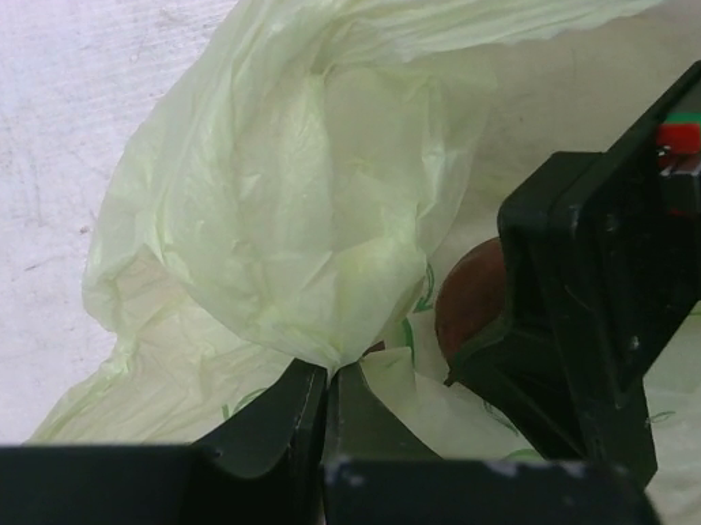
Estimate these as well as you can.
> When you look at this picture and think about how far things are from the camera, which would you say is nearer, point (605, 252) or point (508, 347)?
point (605, 252)
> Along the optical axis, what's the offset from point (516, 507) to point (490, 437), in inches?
8.3
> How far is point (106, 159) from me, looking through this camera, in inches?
10.0
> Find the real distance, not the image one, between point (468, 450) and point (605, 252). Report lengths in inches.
6.8
